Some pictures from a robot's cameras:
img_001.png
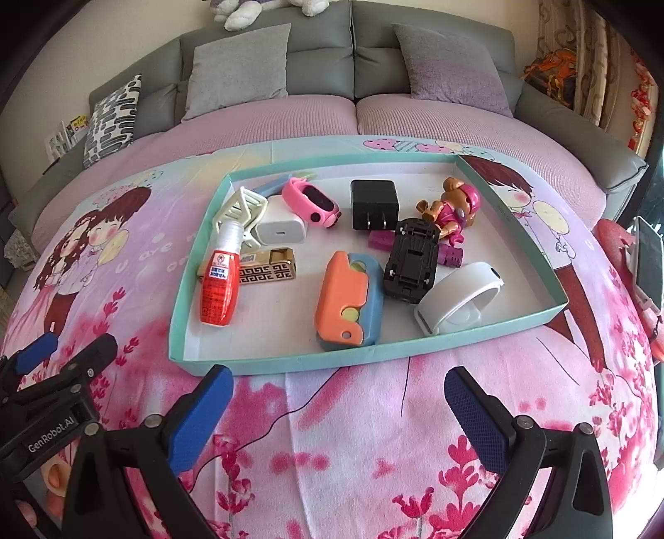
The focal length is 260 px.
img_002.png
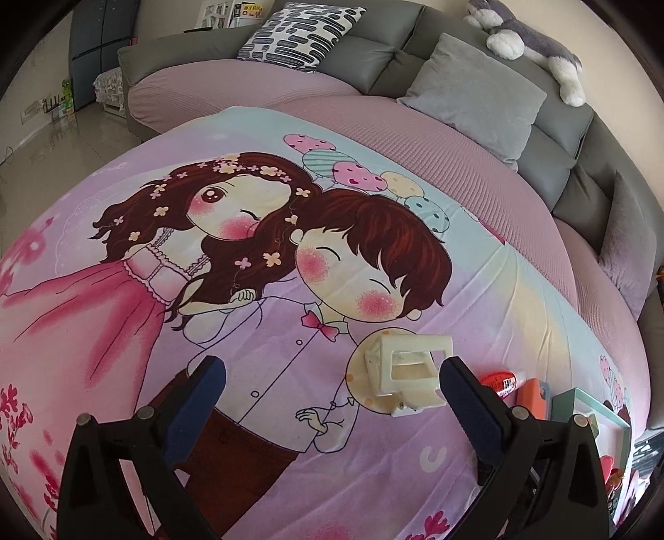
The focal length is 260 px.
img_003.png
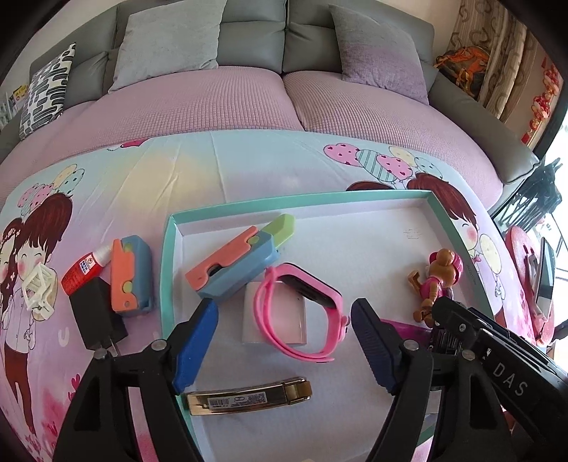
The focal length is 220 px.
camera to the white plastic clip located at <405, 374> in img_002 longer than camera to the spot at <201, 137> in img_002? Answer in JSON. {"value": false}
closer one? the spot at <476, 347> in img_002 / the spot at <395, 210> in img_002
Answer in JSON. {"value": "spot at <476, 347> in img_002"}
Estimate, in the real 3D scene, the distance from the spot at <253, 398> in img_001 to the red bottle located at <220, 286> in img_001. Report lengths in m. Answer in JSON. {"value_m": 0.076}
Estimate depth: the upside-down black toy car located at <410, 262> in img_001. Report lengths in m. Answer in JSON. {"value_m": 0.165}
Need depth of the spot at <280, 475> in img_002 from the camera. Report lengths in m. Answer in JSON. {"value_m": 0.106}
